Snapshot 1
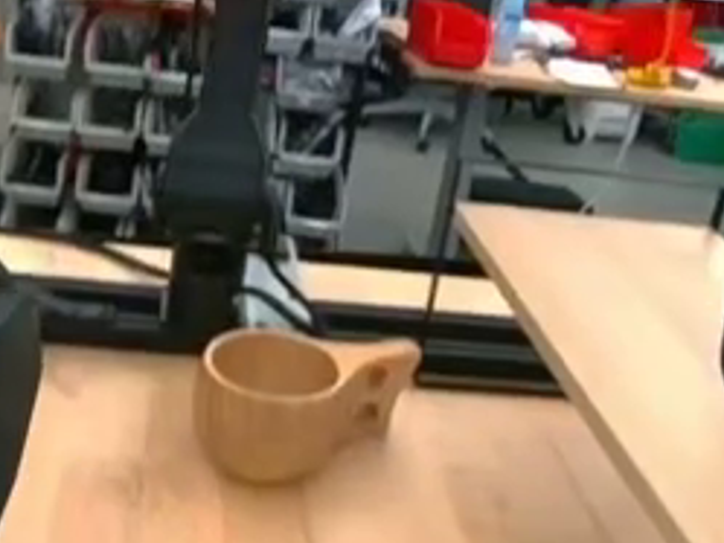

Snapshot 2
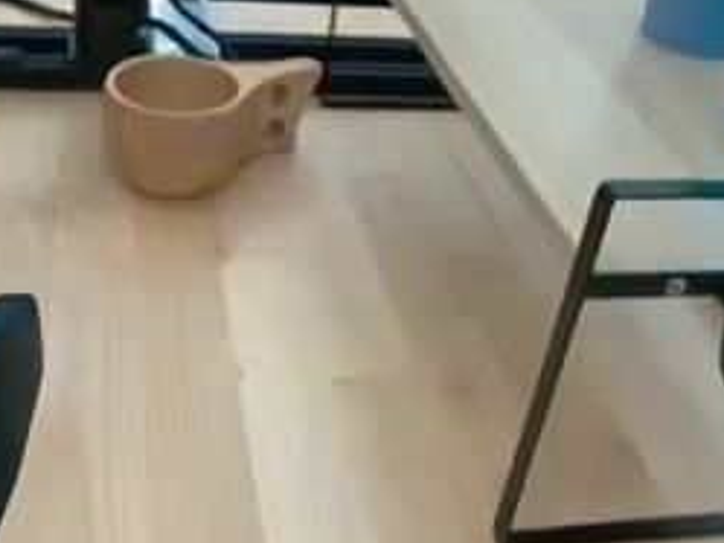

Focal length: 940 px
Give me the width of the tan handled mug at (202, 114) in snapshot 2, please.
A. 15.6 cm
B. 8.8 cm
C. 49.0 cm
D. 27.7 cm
B
